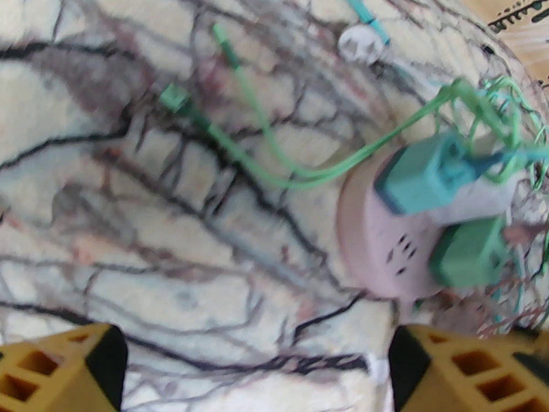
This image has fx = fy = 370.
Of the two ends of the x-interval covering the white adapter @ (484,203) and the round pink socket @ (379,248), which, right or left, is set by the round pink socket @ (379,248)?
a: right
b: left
b
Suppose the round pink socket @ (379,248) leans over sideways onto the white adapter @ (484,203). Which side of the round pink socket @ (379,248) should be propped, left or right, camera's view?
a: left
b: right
b
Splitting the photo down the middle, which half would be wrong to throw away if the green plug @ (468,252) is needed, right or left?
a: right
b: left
a
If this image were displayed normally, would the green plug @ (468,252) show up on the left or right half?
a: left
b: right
b
